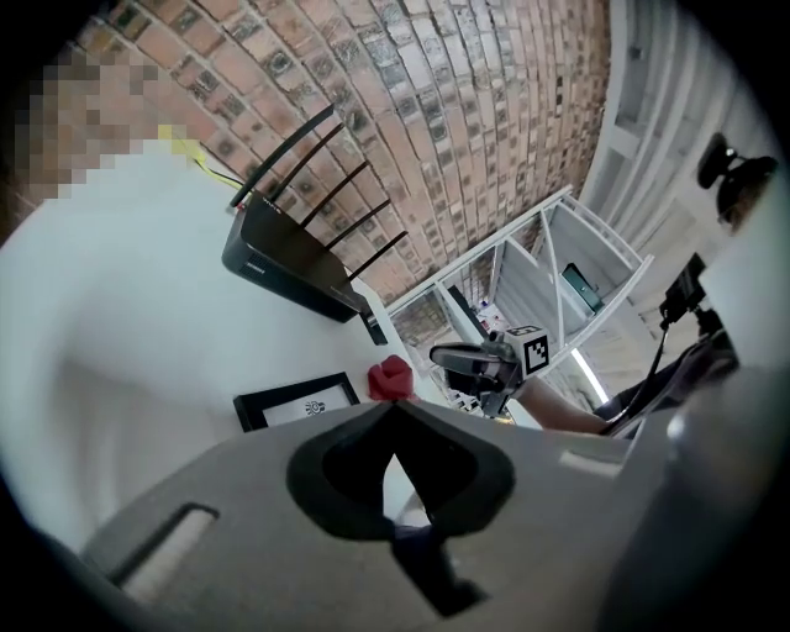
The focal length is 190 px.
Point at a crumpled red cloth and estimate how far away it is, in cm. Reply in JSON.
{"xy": [391, 379], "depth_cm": 32.0}
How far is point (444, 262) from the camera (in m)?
0.889
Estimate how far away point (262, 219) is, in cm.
21.5
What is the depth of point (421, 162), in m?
0.439
